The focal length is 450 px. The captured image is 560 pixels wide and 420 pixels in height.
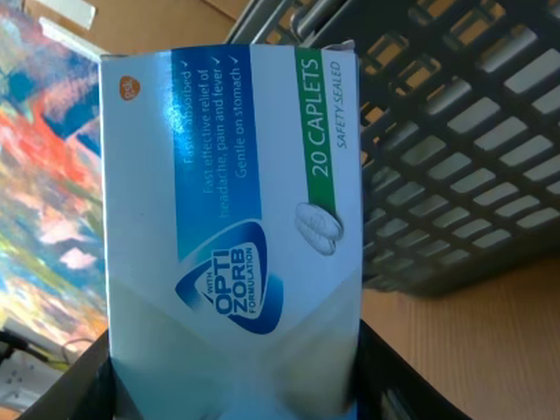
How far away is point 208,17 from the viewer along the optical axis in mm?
721

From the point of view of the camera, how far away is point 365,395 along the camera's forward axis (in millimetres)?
77

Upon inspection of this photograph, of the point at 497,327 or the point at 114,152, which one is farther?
the point at 497,327

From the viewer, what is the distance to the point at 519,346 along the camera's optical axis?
36.4 cm

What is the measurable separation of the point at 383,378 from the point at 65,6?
33.82 inches

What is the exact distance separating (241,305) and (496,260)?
0.360m

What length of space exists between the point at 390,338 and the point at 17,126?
0.937 m

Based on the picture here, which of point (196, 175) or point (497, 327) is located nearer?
point (196, 175)

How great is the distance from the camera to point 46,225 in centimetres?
126.8

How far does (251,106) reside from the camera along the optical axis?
0.076 m

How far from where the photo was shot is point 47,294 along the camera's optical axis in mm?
1604

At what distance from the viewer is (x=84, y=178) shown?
1.079 metres

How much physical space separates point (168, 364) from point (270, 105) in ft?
0.156

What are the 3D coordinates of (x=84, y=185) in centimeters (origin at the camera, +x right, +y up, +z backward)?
(-50.5, 6.4, -110.3)

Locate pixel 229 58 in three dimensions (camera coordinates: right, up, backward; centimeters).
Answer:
(-0.9, 2.6, -7.6)

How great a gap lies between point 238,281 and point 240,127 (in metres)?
0.026

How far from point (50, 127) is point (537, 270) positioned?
3.154 feet

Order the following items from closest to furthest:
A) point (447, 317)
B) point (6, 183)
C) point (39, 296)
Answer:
point (447, 317) < point (6, 183) < point (39, 296)

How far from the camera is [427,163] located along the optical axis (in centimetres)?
29.0

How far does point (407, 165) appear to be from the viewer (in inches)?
11.48

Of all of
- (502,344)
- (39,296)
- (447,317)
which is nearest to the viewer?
(502,344)

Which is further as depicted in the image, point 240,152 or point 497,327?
point 497,327

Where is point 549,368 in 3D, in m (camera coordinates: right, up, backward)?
(0.187, -0.111, -0.339)
